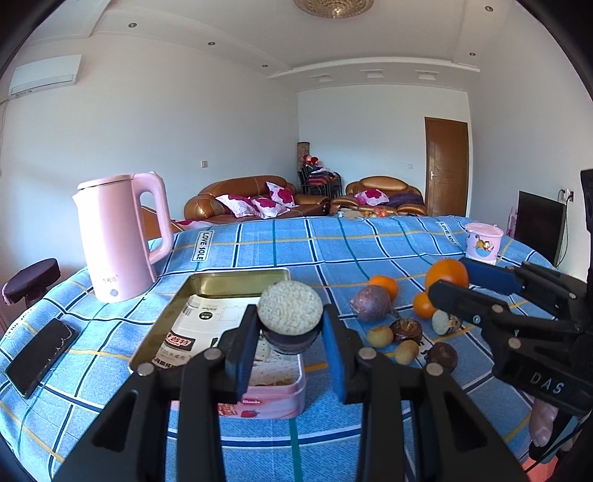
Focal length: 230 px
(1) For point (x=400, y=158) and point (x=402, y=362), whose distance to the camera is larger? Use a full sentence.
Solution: Of point (x=400, y=158) and point (x=402, y=362), the one with the larger depth is point (x=400, y=158).
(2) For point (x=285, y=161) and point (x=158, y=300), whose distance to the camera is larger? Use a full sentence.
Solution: Of point (x=285, y=161) and point (x=158, y=300), the one with the larger depth is point (x=285, y=161).
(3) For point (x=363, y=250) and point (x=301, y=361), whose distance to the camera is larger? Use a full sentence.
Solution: Of point (x=363, y=250) and point (x=301, y=361), the one with the larger depth is point (x=363, y=250).
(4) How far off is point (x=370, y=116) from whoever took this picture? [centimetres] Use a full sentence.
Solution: In this image, the depth of point (x=370, y=116) is roughly 356.2 cm.
